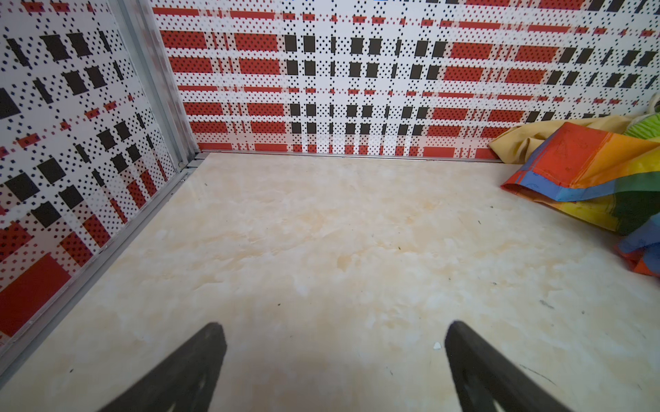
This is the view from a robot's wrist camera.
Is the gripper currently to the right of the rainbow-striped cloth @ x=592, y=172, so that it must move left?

nope

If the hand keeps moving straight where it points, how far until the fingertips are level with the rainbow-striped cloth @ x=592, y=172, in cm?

24.1 cm

